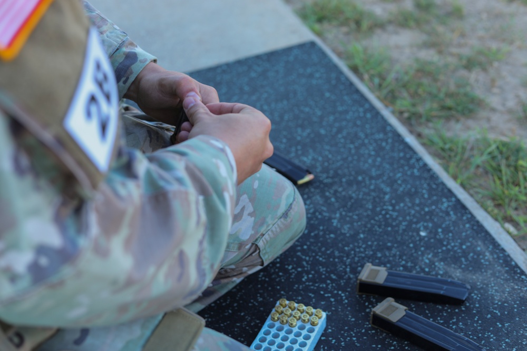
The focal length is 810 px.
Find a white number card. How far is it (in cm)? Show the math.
Location: (95, 106)
Edges: (94, 29), (98, 169)
Apparent size = √((98 − 94)² + (169 − 29)²) = 140 px
True size ≈ 12.0 cm
Depth = focal length × true size ÷ apparent size = 810 × 12.0 ÷ 140 = 69.4 cm
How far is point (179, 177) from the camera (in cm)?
75.0
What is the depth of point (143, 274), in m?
0.709
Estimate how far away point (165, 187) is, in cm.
73.3
